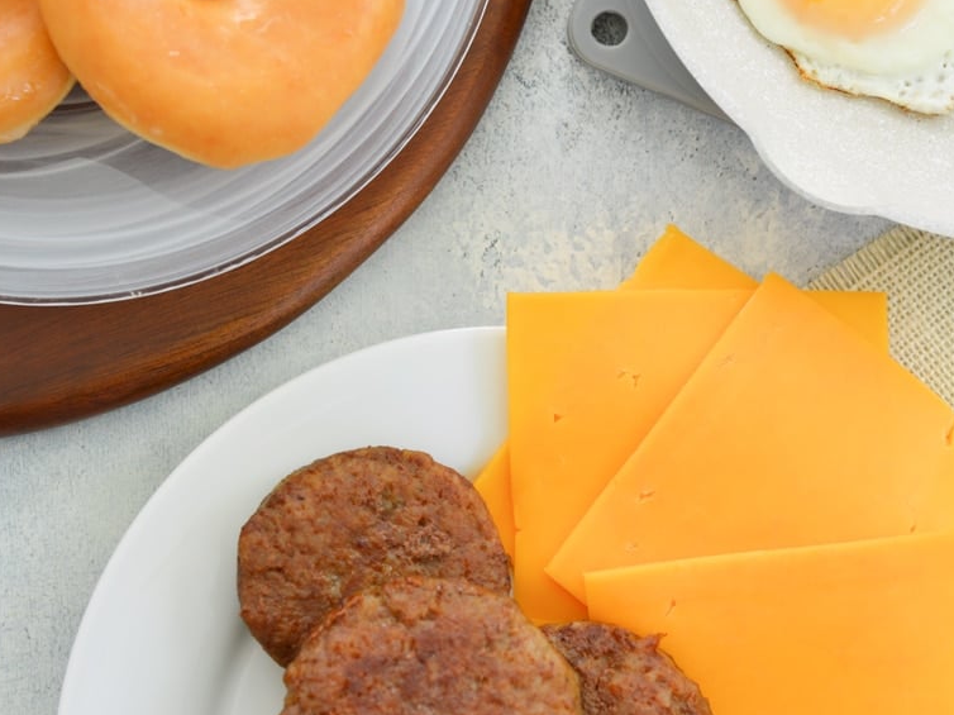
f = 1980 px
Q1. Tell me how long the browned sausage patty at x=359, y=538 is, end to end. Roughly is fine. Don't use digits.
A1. Six centimetres

